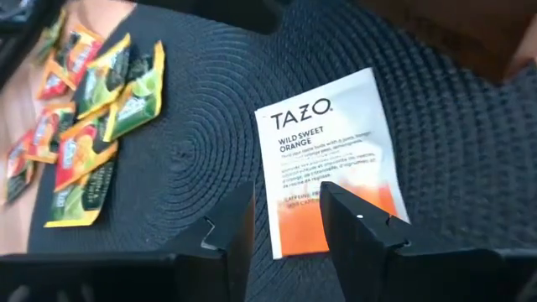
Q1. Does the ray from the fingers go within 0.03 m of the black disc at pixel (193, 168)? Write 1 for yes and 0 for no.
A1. 0

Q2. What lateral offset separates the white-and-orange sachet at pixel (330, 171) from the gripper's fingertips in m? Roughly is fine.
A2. right 0.02 m

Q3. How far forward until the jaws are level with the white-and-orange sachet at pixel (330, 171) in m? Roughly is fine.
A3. 0.03 m

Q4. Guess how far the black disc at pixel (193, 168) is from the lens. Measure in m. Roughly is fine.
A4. 0.18 m

